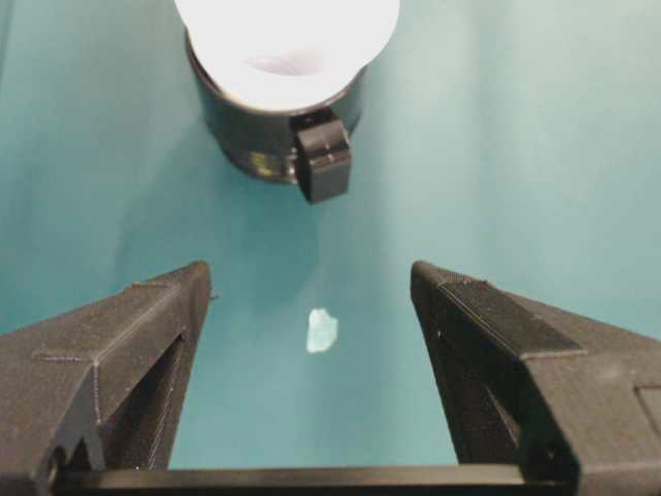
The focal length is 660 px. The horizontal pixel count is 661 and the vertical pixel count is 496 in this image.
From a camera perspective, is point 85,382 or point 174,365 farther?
point 174,365

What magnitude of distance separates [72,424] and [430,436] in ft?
0.641

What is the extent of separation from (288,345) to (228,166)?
8.8 centimetres

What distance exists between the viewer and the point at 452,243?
29.0 cm

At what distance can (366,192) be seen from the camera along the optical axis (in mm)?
297

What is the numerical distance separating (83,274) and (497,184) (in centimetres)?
18.7

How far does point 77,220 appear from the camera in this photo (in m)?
0.288

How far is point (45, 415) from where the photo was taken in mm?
85

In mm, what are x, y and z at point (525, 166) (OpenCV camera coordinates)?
(90, -38, 305)

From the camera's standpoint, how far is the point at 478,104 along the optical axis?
317 millimetres

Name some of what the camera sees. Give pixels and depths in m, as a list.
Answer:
- small pale scrap [321,329]: 0.273 m
- cup holder [270,140]: 0.252 m

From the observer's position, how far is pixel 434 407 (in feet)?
0.866

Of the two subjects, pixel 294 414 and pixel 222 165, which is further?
pixel 222 165

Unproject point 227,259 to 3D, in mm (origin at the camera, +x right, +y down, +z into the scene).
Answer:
(-44, 5, 284)

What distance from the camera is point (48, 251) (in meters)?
0.282

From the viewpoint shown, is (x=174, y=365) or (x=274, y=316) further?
(x=274, y=316)

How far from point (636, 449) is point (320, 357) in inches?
7.64

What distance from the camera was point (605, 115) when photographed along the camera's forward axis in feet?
1.042
